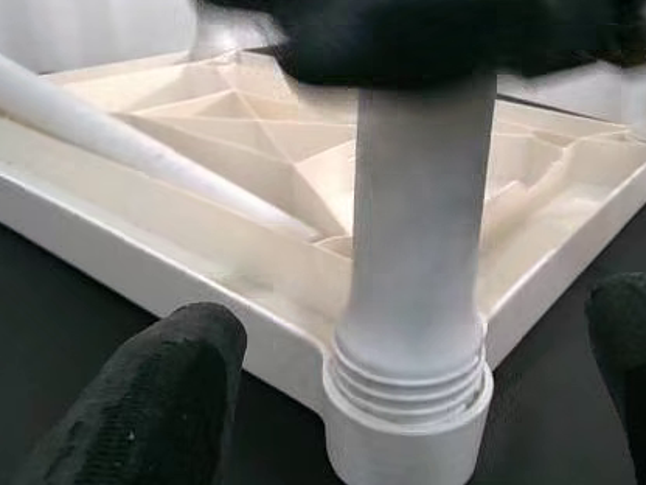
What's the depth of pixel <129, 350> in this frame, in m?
roughly 0.081 m

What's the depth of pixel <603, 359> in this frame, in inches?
roughly 3.6 in

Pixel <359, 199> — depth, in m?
roughly 0.174 m

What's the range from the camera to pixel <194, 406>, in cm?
roughly 7.6 cm

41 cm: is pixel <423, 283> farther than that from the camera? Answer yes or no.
no

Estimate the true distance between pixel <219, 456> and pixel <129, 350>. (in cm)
roughly 1.9 cm

